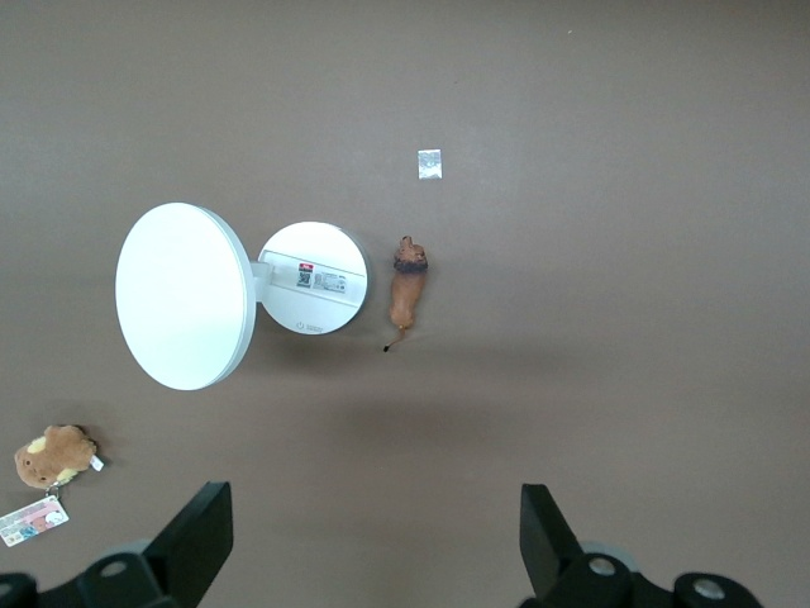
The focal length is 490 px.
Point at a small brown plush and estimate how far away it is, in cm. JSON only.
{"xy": [63, 452], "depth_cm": 54.7}
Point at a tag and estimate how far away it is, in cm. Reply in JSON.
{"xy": [32, 519], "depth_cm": 58.6}
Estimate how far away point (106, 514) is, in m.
0.586
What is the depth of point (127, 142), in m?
0.526
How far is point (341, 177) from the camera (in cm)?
52.3
